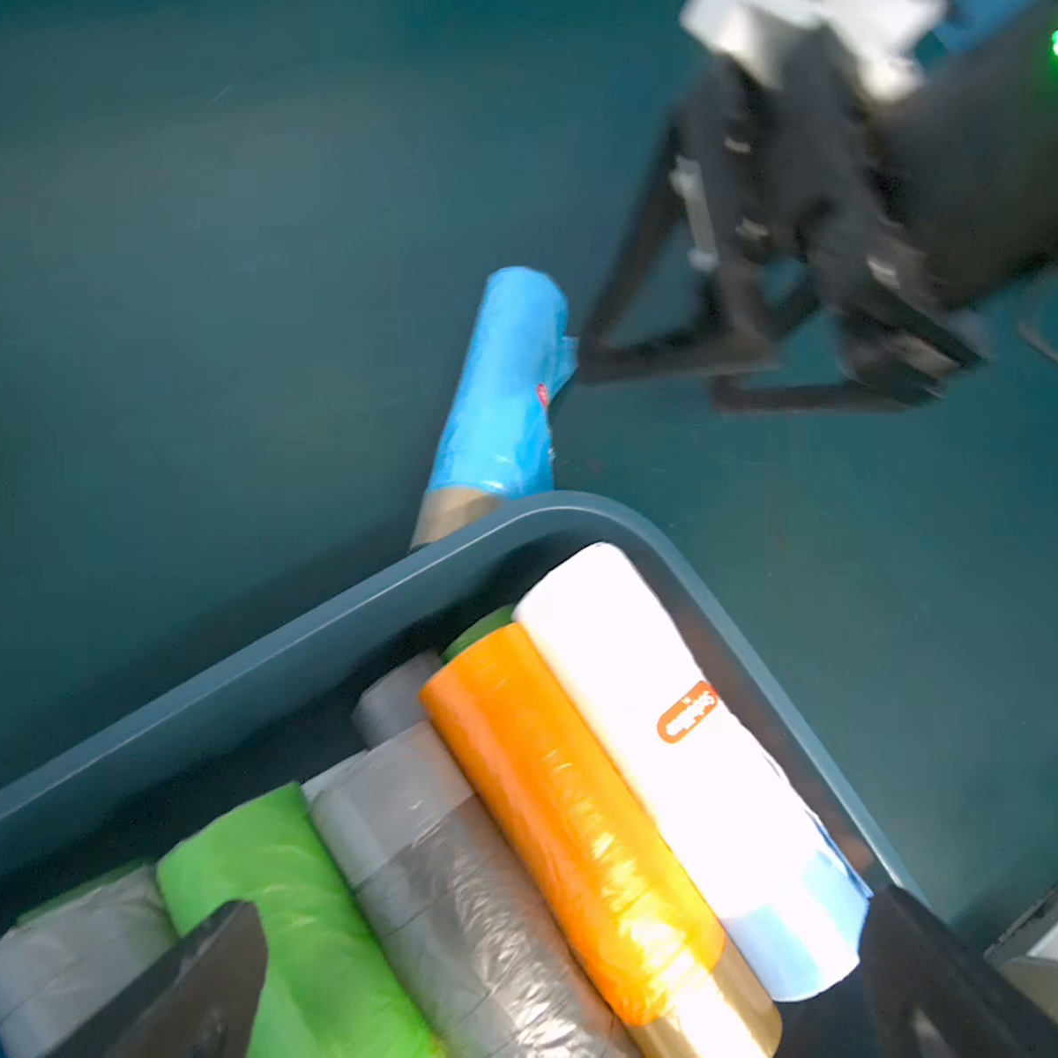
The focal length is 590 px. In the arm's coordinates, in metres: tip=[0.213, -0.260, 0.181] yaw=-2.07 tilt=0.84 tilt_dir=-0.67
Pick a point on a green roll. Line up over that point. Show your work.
Green roll: pixel (340, 1008)
Going straight down, the gripper lands at: (498, 854)
Error right in the picture ≈ -0.042 m
Error up in the picture ≈ -0.034 m
Picture right, in the arm's axes = (cos(yaw), sin(yaw)) = (cos(-2.07), sin(-2.07)) = (-0.479, -0.878)
Picture up, in the arm's axes = (-sin(yaw), cos(yaw)) = (0.878, -0.479)
Move = error right × picture right + error up × picture up = -0.042 × (-0.479, -0.878) + (-0.034) × (0.878, -0.479) = (-0.010, 0.053) m
New position = tip + move = (0.213, -0.260) + (-0.010, 0.053) = (0.203, -0.207) m
Length of the move = √((-0.010)² + 0.053²) = 0.054 m
Lined up before the move (within 0.02 m)? 0.054 ≥ 0.02, so no
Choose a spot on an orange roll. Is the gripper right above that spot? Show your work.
Orange roll: pixel (664, 964)
Going straight down, the gripper lands at: (498, 854)
Error right in the picture ≈ 0.050 m
Error up in the picture ≈ -0.029 m
Picture right, in the arm's axes = (cos(yaw), sin(yaw)) = (cos(-2.07), sin(-2.07)) = (-0.479, -0.878)
Picture up, in the arm's axes = (-sin(yaw), cos(yaw)) = (0.878, -0.479)
Move = error right × picture right + error up × picture up = 0.050 × (-0.479, -0.878) + (-0.029) × (0.878, -0.479) = (-0.049, -0.030) m
New position = tip + move = (0.213, -0.260) + (-0.049, -0.030) = (0.164, -0.290) m
Length of the move = √((-0.049)² + (-0.030)²) = 0.057 m
Lined up (within 0.02 m)? 0.057 ≥ 0.02, so no
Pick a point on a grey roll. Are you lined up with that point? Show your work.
Grey roll: pixel (446, 894)
Going straight down, the gripper lands at: (498, 854)
Error right in the picture ≈ -0.015 m
Error up in the picture ≈ -0.009 m
Picture right, in the arm's axes = (cos(yaw), sin(yaw)) = (cos(-2.07), sin(-2.07)) = (-0.479, -0.878)
Picture up, in the arm's axes = (-sin(yaw), cos(yaw)) = (0.878, -0.479)
Move = error right × picture right + error up × picture up = -0.015 × (-0.479, -0.878) + (-0.009) × (0.878, -0.479) = (-0.001, 0.017) m
New position = tip + move = (0.213, -0.260) + (-0.001, 0.017) = (0.212, -0.243) m
Length of the move = √((-0.001)² + 0.017²) = 0.017 m
Lined up (within 0.02 m)? 0.017 < 0.02, so yes
